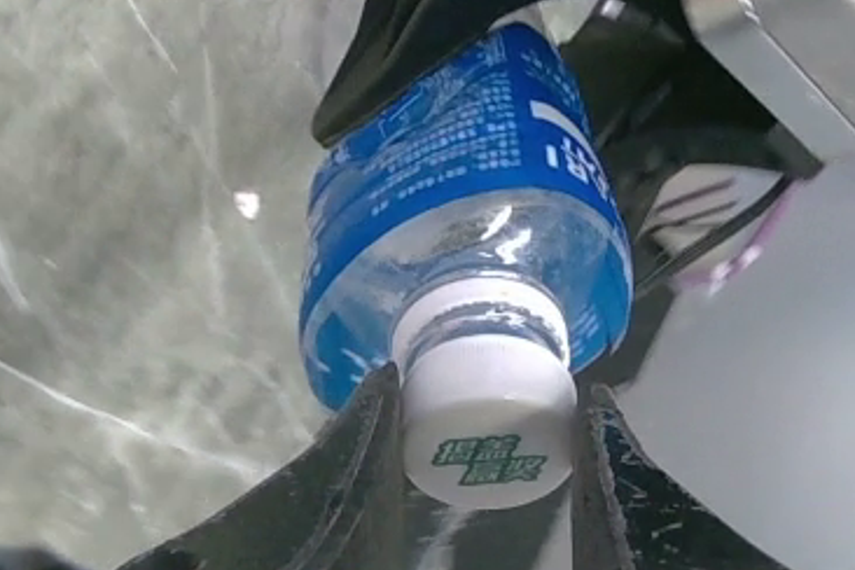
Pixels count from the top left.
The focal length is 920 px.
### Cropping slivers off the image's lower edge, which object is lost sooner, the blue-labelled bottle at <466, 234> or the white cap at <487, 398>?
The white cap.

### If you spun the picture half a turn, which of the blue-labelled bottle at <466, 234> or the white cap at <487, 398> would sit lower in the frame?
The blue-labelled bottle.

